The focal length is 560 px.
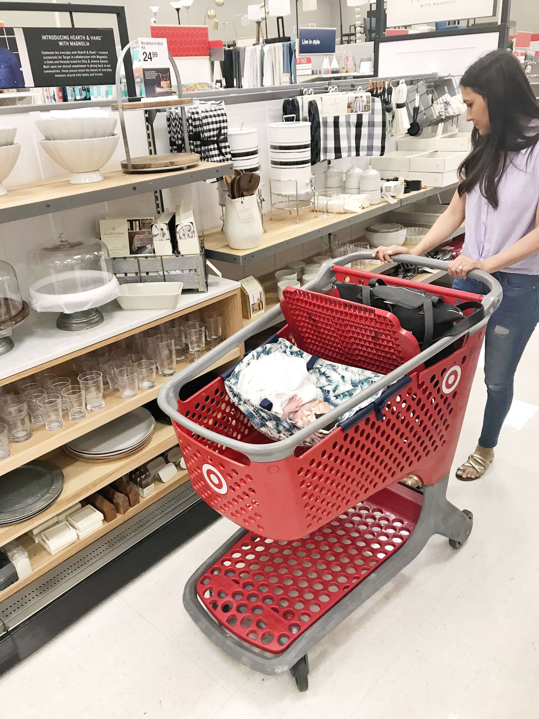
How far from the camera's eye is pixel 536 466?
2.57 metres

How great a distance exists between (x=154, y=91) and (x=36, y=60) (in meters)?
0.44

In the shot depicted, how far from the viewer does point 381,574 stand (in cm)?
175

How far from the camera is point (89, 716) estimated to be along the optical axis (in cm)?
165

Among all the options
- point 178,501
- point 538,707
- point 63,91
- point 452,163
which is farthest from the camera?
point 63,91

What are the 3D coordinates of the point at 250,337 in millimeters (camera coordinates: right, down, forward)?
(-98, -116, 2963)

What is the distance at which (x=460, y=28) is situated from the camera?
12.6ft

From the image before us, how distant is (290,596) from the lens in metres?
1.76

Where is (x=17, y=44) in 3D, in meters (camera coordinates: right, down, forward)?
(-2.57, -3.21, 5.74)

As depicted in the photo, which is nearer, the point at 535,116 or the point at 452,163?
the point at 535,116

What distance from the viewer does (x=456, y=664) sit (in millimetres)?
1723

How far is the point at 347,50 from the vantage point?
29.9ft

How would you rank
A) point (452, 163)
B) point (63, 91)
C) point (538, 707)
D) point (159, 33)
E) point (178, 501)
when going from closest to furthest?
point (538, 707) → point (178, 501) → point (159, 33) → point (452, 163) → point (63, 91)

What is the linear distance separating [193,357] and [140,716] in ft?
4.20

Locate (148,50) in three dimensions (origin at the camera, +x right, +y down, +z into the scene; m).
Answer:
(-0.47, -1.19, 2.18)

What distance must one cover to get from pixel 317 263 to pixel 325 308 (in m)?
1.63

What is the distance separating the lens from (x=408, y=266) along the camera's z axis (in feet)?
12.5

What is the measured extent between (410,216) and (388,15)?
148cm

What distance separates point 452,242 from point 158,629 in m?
3.37

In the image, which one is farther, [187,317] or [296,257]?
[296,257]

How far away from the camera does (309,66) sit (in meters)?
5.71

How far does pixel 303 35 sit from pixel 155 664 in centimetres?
708

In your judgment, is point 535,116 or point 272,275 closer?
point 535,116
